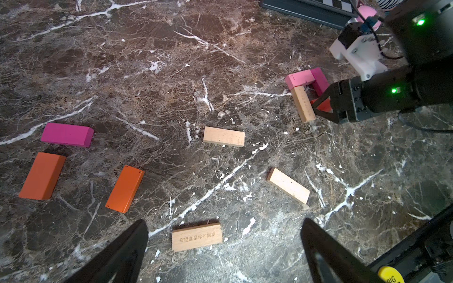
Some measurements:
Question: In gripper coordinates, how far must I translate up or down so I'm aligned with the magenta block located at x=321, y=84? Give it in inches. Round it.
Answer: up 1 in

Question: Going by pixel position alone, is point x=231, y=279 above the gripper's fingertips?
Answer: no

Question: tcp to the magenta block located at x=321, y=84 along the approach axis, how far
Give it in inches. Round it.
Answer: 12 in

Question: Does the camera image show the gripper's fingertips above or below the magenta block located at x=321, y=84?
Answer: below

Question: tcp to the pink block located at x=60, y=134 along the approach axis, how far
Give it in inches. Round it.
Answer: 6 in

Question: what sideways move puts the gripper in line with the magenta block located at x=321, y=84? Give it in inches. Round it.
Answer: right 9 in

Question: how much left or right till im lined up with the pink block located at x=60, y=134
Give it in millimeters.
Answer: left 250 mm

